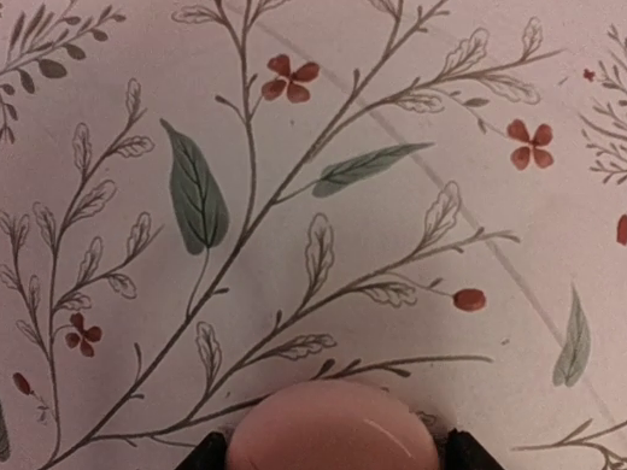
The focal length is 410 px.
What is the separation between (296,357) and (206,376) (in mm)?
23

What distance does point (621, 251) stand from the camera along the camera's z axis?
8.9 centimetres

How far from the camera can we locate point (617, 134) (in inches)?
3.51

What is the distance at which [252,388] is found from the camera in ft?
0.31

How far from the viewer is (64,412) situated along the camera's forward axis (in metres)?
0.10

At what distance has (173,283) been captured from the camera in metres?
0.10

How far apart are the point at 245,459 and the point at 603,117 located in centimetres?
12.4

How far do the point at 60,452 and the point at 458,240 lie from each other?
0.13 meters

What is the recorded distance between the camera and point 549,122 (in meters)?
0.09

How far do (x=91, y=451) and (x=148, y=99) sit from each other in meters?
0.10

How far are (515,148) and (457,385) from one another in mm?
60

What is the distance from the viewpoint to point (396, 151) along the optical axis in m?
0.09

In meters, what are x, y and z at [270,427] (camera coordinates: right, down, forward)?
(-0.009, 0.040, 0.078)

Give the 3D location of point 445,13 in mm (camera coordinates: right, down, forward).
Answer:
(34, -58, 93)

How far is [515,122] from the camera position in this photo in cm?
9.2

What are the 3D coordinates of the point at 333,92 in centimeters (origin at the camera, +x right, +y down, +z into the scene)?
(0.5, -3.4, 9.5)

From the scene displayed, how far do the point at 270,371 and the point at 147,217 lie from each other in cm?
4.9

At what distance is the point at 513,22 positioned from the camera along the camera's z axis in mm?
92
